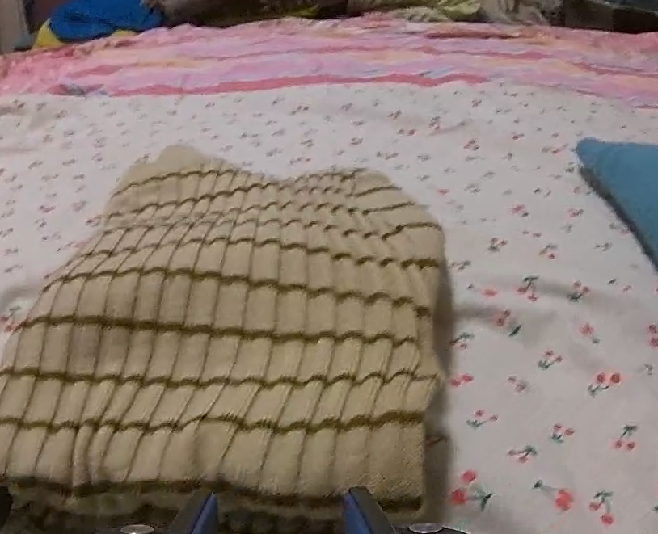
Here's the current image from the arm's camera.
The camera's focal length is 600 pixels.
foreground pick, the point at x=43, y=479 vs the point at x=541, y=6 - The point at x=43, y=479
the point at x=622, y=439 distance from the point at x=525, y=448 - 5.1 centimetres
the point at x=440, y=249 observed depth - 30.1 centimetres
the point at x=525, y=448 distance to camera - 24.9 centimetres
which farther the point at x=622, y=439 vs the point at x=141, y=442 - The point at x=622, y=439
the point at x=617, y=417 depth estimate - 26.2 centimetres
